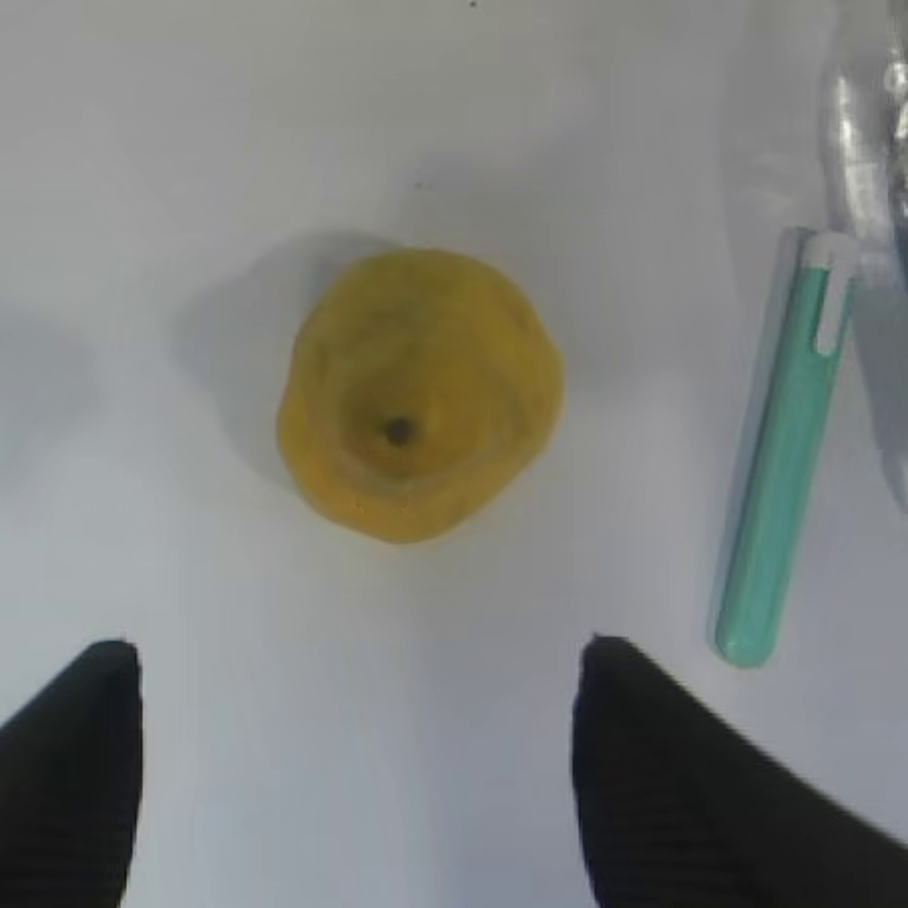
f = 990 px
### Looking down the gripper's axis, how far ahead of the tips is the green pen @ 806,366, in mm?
Roughly 178 millimeters ahead of the tips.

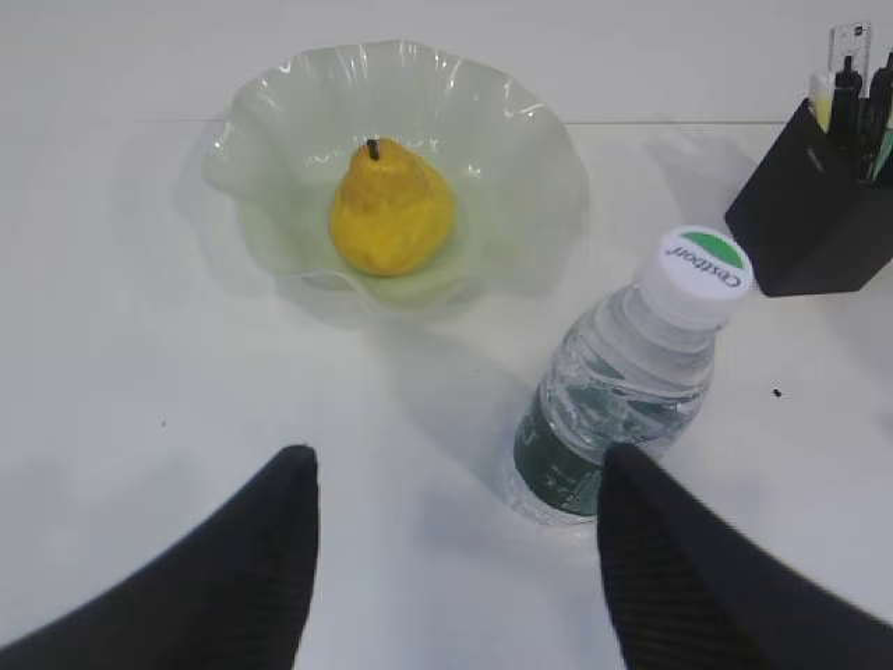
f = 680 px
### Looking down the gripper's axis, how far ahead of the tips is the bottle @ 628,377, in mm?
Roughly 120 millimeters ahead of the tips.

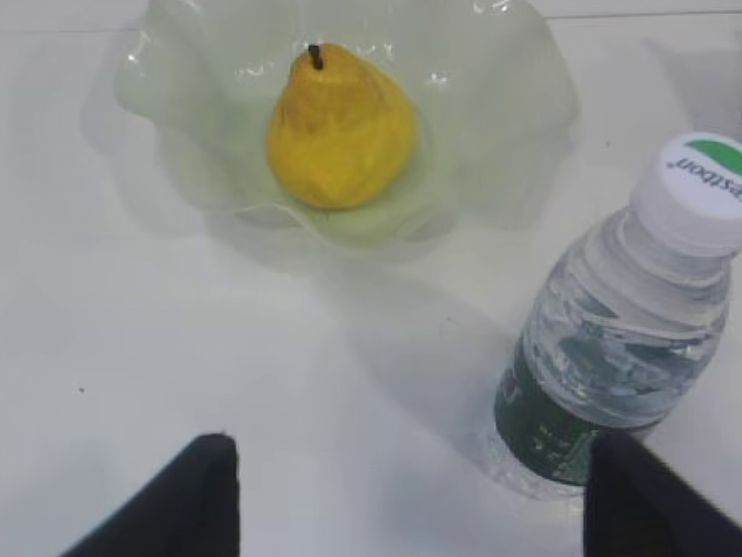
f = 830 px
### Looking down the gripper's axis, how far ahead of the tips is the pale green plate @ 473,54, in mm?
Roughly 369 millimeters ahead of the tips.

